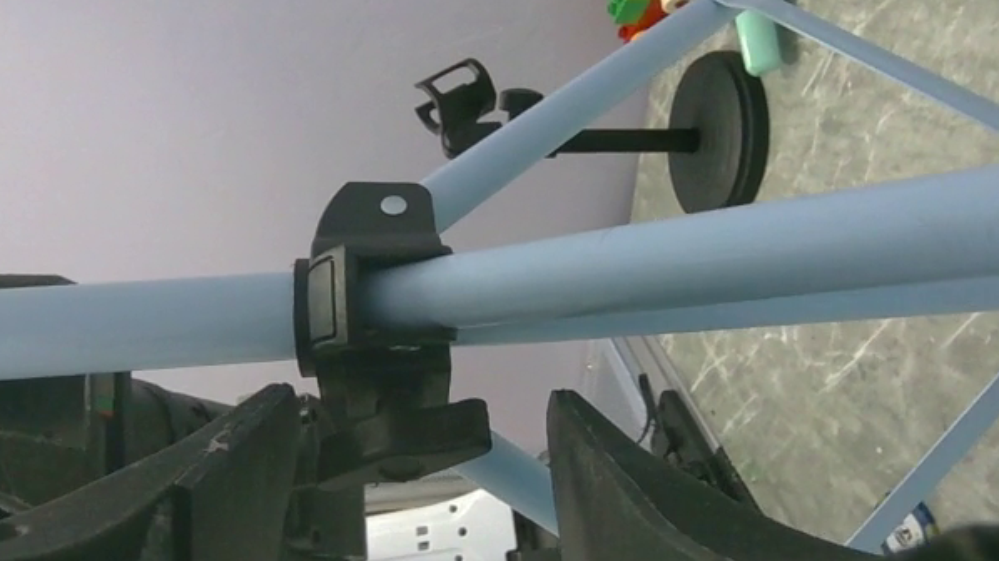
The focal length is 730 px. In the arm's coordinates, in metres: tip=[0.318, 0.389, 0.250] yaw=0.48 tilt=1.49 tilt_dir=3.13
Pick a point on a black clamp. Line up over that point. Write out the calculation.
Black clamp: at (403, 433)
Spot straight below the gripper: (421, 394)
Gap right in the picture ≈ 0.017 m, after correcting for the viewing angle (in raw pixels, the point is left of the landing spot)
Gap up in the picture ≈ 0.002 m
Picture right, in the arm's axes = (cos(yaw), sin(yaw)) = (cos(0.48), sin(0.48)) = (0.887, 0.462)
Picture up, in the arm's axes = (-sin(yaw), cos(yaw)) = (-0.462, 0.887)
Move = gap right × picture right + gap up × picture up = 0.017 × (0.887, 0.462) + 0.002 × (-0.462, 0.887) = (0.014, 0.010) m
Goal = tip + move = (0.318, 0.389) + (0.014, 0.010) = (0.332, 0.399) m
Length of the move = √(0.014² + 0.010²) = 0.017 m
Lined up already (within 0.02 m)? 0.017 < 0.02, so yes
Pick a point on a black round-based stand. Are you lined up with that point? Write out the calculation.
Black round-based stand: at (719, 99)
Spot straight below the gripper: (421, 394)
Gap right in the picture ≈ -0.325 m, after correcting for the viewing angle (in raw pixels, the point is right of the landing spot)
Gap up in the picture ≈ 0.023 m
Picture right, in the arm's axes = (cos(yaw), sin(yaw)) = (cos(0.48), sin(0.48)) = (0.887, 0.462)
Picture up, in the arm's axes = (-sin(yaw), cos(yaw)) = (-0.462, 0.887)
Move = gap right × picture right + gap up × picture up = -0.325 × (0.887, 0.462) + 0.023 × (-0.462, 0.887) = (-0.299, -0.130) m
Goal = tip + move = (0.318, 0.389) + (-0.299, -0.130) = (0.019, 0.259) m
Length of the move = √((-0.299)² + (-0.130)²) = 0.326 m
Lined up (within 0.02 m)? 0.326 ≥ 0.02, so no
